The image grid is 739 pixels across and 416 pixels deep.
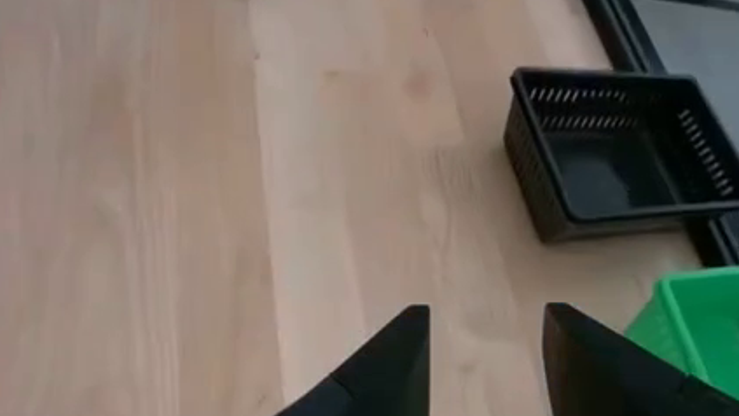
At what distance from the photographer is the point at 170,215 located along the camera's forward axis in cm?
31.9

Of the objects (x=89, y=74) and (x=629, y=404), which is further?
(x=89, y=74)

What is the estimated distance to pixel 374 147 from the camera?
0.375 m

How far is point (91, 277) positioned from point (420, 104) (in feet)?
0.760

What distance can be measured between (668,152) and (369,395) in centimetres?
41.7

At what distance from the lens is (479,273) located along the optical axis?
34.0 cm

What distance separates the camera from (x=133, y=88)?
14.11 inches

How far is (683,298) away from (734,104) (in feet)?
6.234

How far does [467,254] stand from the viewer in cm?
34.6

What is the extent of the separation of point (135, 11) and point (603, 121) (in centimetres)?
33.2

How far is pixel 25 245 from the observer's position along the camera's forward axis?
29.4 cm

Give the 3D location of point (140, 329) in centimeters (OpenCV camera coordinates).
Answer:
(-10.9, 5.9, 28.4)

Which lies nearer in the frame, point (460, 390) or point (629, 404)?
point (629, 404)

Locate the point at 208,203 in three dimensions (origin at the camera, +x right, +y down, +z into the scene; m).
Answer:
(-0.089, -0.002, 0.328)

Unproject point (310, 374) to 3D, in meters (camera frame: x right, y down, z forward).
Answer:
(-0.029, 0.084, 0.288)

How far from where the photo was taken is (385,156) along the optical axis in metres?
0.373

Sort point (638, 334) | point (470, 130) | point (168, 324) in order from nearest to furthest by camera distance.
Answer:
point (168, 324), point (638, 334), point (470, 130)

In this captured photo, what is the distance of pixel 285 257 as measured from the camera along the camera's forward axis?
320 mm

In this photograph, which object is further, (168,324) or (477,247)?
(477,247)

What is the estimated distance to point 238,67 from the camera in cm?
38.5

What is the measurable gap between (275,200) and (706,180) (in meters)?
0.297

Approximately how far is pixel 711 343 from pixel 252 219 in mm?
293

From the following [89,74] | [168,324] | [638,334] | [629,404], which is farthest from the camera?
[89,74]
